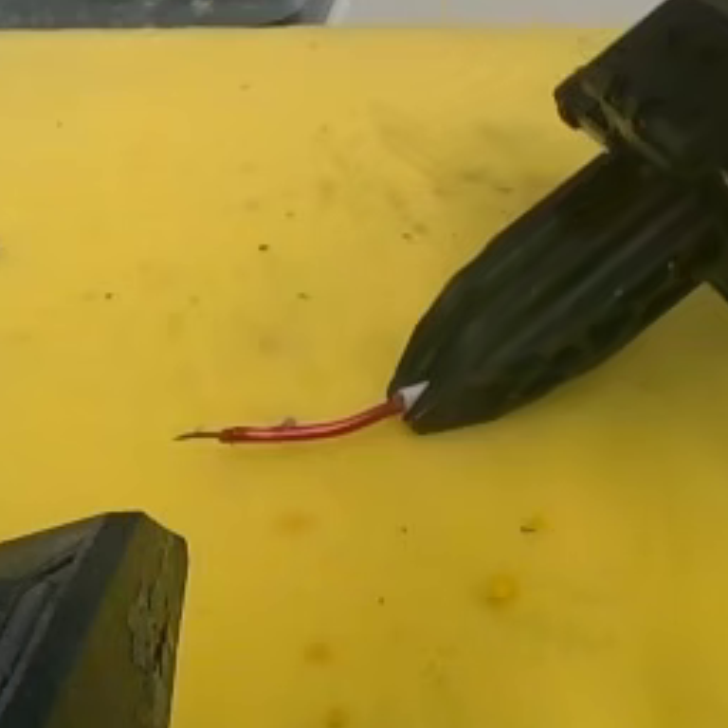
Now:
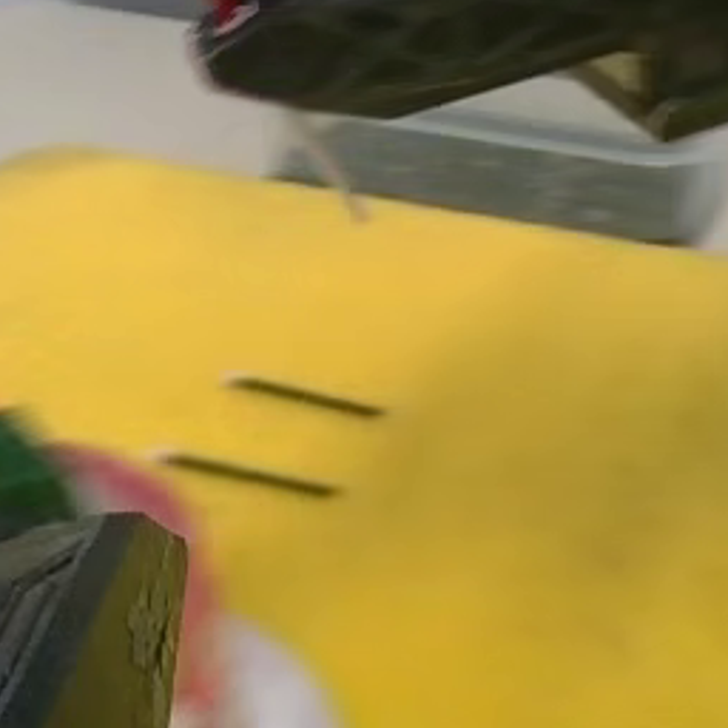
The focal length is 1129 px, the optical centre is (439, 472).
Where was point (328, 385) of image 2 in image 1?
out of view
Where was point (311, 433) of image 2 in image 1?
out of view
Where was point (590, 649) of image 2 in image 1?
[260, 430]
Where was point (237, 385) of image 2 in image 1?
out of view
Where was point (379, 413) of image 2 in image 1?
out of view
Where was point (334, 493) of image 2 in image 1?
out of view
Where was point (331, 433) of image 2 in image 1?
out of view
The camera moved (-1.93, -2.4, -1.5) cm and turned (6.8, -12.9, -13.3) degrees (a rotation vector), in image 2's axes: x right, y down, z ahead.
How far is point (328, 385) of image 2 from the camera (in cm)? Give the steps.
In image 1: out of view, so can't triangulate
Estimated depth ≈ 36.6 cm
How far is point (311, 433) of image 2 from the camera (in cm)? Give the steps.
In image 1: out of view, so can't triangulate
Estimated depth ≈ 34.2 cm
